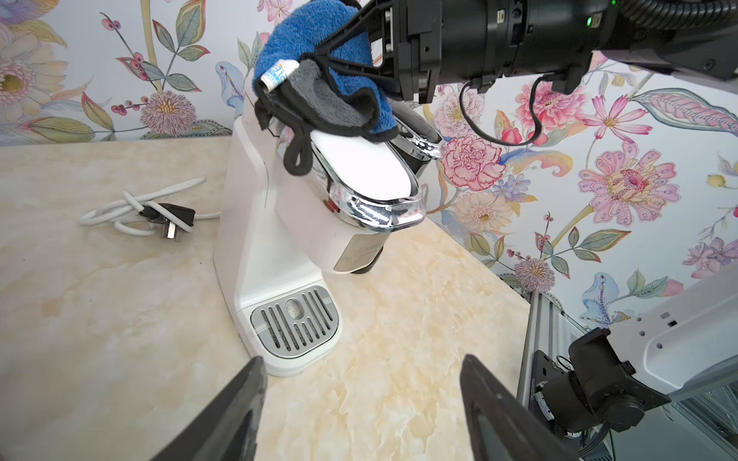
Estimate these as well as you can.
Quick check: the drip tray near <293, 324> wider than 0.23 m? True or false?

False

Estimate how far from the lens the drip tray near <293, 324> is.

0.305 m.

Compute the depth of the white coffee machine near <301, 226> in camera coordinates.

That's 0.208 m.

